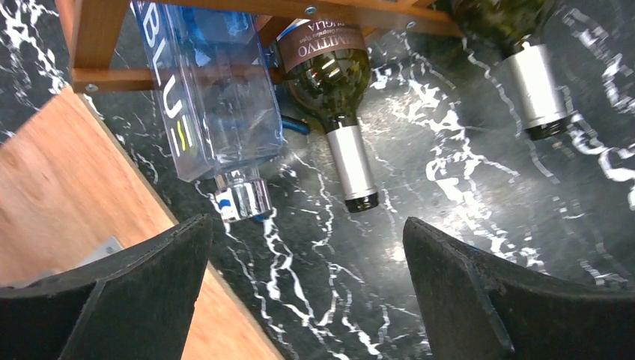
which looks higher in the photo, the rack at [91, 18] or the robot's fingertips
the rack at [91, 18]
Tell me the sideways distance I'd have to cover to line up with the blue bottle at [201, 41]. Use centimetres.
left by 6.3 cm
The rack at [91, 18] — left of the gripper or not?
yes
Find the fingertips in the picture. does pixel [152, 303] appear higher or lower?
lower
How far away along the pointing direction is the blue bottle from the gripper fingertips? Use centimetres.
around 10.4 cm
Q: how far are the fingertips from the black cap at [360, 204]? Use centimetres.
around 11.9 cm
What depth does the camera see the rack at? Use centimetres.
around 16.4 cm
